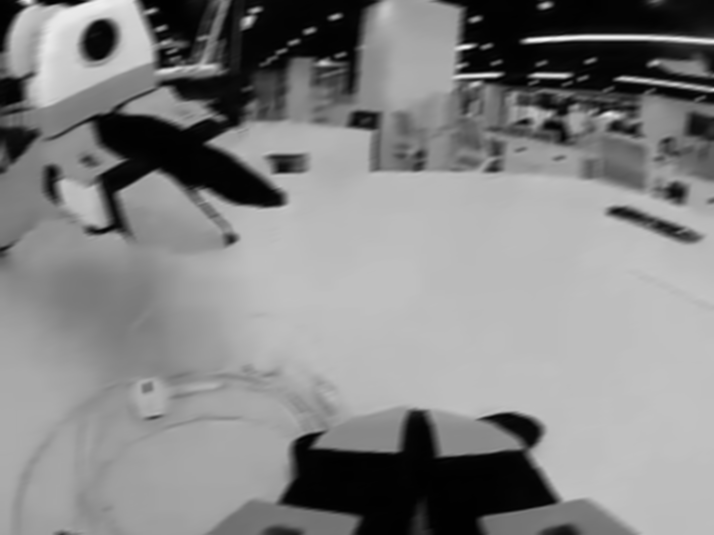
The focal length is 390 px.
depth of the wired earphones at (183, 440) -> 122 millimeters.
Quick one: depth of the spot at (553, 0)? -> 3422 millimeters.
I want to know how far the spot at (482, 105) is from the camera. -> 4604 millimeters.
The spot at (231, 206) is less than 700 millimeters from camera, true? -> Yes.
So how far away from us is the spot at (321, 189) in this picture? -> 530 millimeters.
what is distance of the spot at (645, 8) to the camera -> 2705 millimeters.
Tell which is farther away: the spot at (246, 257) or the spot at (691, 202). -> The spot at (691, 202).
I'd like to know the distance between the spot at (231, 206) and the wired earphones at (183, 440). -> 351 millimeters.
